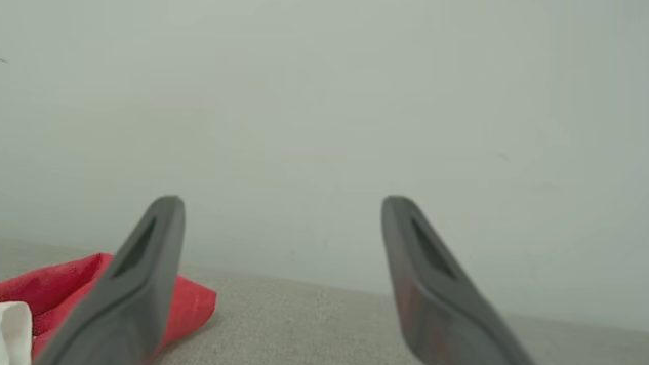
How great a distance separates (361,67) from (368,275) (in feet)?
0.813

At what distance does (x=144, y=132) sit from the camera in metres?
0.590

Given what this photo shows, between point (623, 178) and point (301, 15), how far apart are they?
1.227 feet

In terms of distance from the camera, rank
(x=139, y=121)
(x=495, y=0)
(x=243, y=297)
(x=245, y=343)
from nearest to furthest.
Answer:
(x=245, y=343)
(x=243, y=297)
(x=495, y=0)
(x=139, y=121)

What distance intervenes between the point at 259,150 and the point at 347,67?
13.7 cm

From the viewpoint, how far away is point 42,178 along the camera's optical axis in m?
0.629

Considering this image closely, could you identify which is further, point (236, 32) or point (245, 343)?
point (236, 32)

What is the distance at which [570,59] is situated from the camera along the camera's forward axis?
50.9 centimetres

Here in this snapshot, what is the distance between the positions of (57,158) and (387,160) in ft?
1.367

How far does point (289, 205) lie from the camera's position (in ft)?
1.959

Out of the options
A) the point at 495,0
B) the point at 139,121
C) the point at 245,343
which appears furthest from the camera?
the point at 139,121

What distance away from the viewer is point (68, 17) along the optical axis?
1.828 feet

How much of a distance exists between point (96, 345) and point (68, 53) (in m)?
0.597

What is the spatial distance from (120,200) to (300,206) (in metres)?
0.236

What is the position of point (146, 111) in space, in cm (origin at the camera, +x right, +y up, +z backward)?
(-21.3, 8.6, -58.1)

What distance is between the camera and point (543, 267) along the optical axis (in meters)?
0.580

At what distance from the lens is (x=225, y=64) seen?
0.552 m

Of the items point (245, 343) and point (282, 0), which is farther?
point (282, 0)

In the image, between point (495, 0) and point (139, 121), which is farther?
point (139, 121)

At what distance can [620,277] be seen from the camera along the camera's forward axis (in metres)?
0.572

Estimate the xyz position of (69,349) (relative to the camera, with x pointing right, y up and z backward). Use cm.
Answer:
(-3.7, -2.4, -6.8)

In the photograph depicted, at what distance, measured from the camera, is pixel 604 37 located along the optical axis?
0.499 meters

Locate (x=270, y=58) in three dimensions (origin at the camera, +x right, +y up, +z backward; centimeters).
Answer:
(-6.0, 13.6, -54.4)
